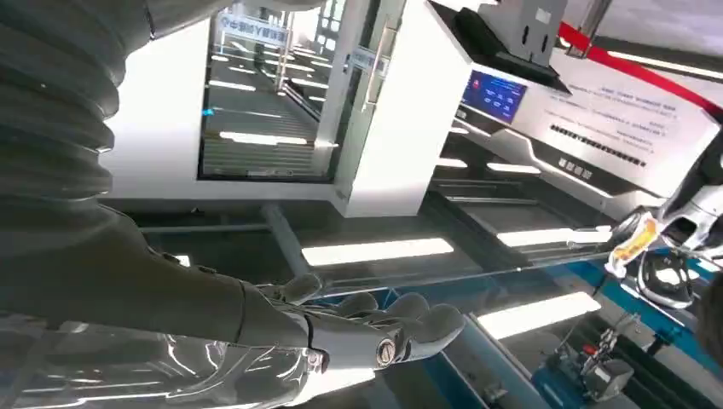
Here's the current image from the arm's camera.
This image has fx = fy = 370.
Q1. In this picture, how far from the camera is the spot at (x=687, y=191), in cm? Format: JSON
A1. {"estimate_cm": 130.5}

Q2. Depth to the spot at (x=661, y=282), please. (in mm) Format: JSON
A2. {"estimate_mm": 1548}

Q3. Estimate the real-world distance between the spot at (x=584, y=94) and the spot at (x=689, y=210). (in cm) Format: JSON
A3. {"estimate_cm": 480.3}

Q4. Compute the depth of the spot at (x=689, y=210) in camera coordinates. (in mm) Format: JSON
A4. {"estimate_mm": 1260}

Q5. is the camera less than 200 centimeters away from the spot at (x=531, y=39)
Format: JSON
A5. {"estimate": true}

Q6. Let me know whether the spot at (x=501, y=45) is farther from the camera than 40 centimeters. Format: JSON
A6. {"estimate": true}

